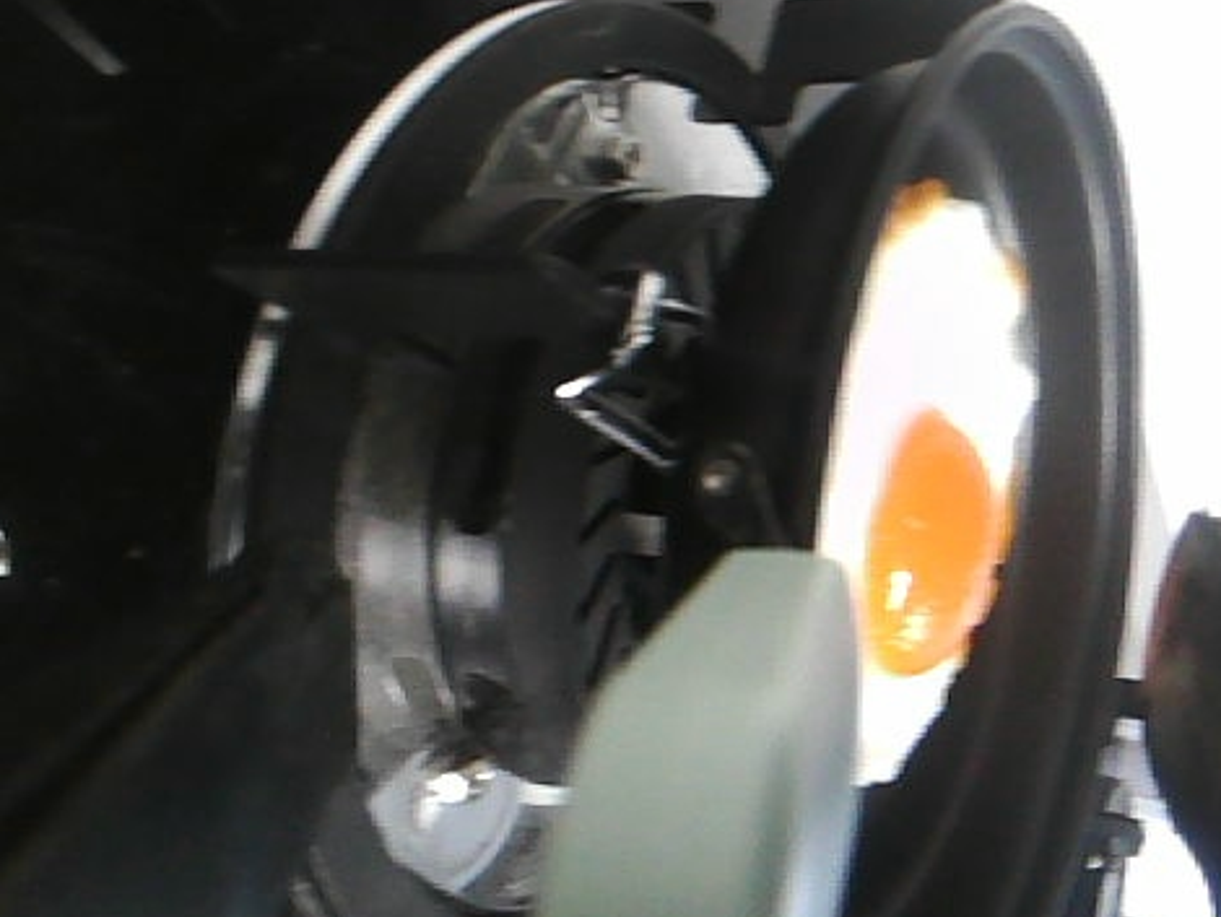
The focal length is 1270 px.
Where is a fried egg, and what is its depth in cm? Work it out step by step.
Pixel: (941, 479)
Endpoints: (869, 782), (969, 203)
Size in the image = √((969 − 869)² + (782 − 203)²) = 588 px
Real size ≈ 10.1 cm
Distance = focal length × real size ÷ size in the image = 1270 × 10.1 ÷ 588 = 21.8 cm
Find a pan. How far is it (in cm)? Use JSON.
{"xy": [1071, 494], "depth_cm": 27.8}
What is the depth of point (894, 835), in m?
0.244
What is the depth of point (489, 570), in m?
0.196
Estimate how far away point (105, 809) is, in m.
0.071
